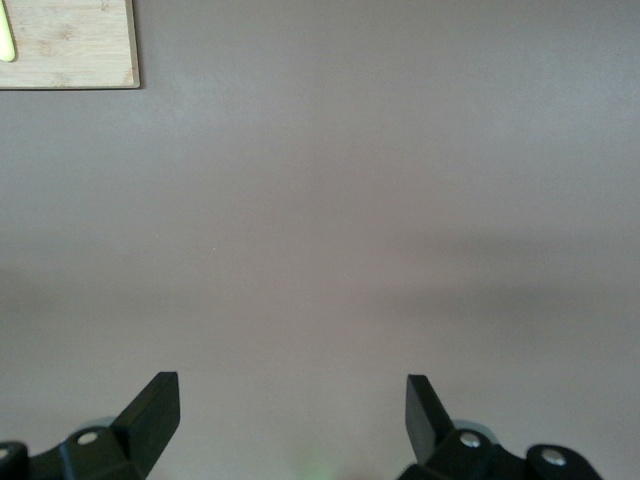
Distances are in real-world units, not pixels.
what is distance between the spot at (x=259, y=20) and the spot at (x=285, y=366)
=> 48.9 cm
Is the spot at (x=259, y=20) at a shallower depth than the spot at (x=285, y=366)?
=> yep
Tell me if the spot at (x=355, y=358) is beyond 30 cm from the camera.
=> yep
